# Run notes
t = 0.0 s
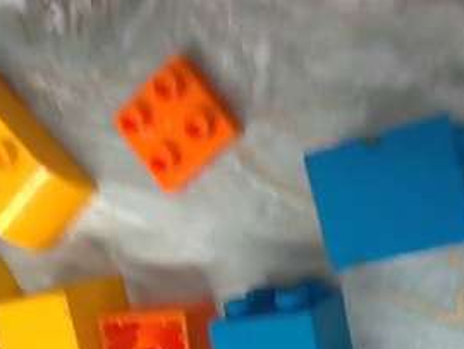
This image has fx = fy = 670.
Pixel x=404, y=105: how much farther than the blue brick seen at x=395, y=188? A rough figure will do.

3 cm.

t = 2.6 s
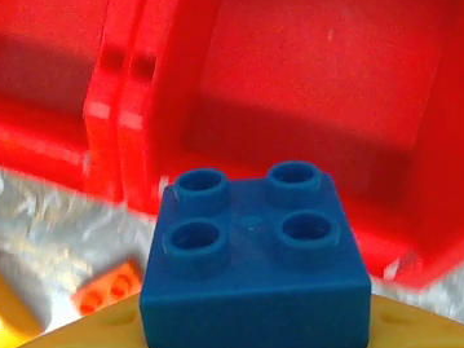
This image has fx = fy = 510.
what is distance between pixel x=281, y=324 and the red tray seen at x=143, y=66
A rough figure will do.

9 cm.

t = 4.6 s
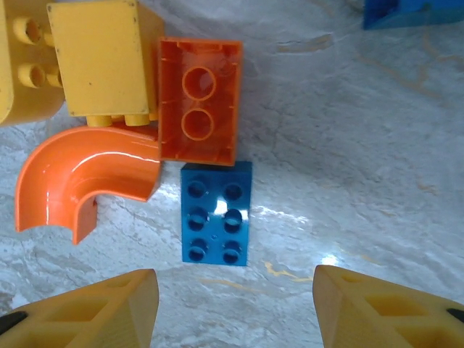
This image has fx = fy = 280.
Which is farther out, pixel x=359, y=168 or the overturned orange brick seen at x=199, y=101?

Pixel x=359, y=168.

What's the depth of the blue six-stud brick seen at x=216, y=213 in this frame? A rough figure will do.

13 cm.

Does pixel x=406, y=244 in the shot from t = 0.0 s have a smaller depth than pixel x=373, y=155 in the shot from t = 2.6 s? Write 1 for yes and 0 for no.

1

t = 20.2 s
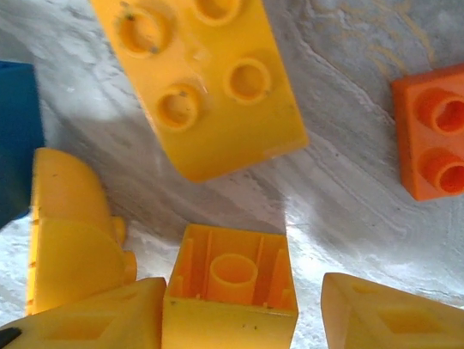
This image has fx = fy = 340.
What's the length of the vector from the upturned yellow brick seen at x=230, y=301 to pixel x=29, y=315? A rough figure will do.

4 cm.

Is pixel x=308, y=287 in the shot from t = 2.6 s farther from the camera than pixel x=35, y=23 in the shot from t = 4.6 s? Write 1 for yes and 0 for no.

0

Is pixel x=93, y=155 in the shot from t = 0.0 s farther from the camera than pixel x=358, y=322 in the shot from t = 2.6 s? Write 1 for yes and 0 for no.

1

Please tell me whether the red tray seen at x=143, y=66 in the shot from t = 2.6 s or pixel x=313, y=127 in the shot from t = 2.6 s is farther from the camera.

Pixel x=313, y=127 in the shot from t = 2.6 s.

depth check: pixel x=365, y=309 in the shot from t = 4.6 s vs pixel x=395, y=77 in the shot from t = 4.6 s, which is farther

Pixel x=395, y=77 in the shot from t = 4.6 s.

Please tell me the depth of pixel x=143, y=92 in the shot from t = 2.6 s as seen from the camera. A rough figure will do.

14 cm.

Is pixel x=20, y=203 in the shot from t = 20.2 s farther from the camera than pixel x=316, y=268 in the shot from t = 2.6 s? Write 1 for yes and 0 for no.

1

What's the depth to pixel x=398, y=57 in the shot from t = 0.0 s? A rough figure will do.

20 cm.

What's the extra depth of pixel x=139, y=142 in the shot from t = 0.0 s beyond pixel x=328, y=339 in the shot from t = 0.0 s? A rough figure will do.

4 cm.

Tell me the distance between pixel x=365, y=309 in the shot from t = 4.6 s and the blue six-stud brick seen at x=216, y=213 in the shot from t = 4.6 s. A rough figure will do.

8 cm.

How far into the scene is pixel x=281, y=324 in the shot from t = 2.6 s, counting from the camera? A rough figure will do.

7 cm.

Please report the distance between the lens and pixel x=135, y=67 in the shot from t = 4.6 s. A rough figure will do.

10 cm.

